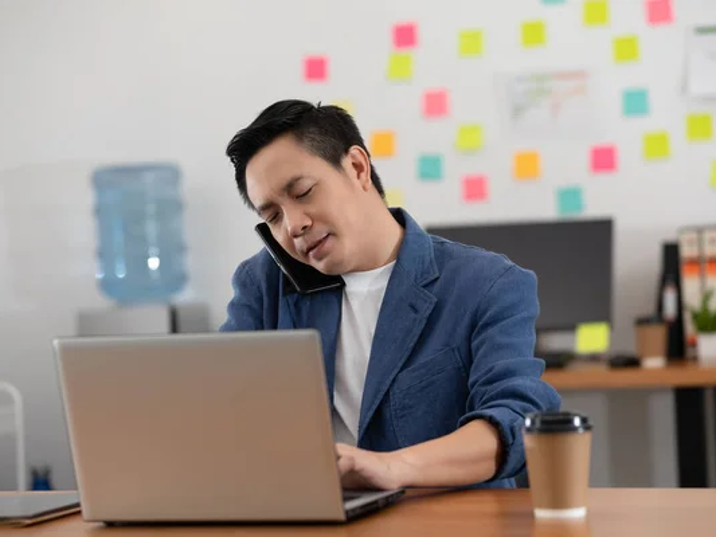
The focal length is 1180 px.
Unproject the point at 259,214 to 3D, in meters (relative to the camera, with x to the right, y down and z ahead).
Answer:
(-0.14, -0.08, 1.74)

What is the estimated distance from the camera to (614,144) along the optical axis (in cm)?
361

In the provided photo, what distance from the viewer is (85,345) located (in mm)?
1206

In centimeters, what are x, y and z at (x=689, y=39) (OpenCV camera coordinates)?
(100, -69, 355)

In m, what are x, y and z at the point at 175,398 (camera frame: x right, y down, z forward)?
(-0.18, 0.13, 1.17)

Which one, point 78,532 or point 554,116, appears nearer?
point 78,532

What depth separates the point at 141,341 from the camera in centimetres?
117

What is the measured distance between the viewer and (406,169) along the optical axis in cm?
377

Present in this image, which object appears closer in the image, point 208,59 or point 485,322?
point 485,322

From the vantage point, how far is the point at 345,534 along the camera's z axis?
3.68 ft

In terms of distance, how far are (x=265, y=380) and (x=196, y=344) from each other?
0.08m

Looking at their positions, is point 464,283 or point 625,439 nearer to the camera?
point 464,283

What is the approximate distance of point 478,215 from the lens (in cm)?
370

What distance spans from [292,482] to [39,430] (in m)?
3.14

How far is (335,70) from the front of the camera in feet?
12.6

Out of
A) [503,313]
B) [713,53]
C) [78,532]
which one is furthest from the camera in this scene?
[713,53]

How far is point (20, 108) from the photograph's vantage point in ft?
13.5

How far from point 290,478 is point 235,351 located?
14 centimetres

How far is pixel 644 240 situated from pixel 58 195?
1.97 meters

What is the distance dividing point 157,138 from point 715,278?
6.14ft

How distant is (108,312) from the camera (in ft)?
12.2

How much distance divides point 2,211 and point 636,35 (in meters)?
2.22

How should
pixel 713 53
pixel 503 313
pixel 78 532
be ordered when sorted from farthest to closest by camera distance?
1. pixel 713 53
2. pixel 503 313
3. pixel 78 532
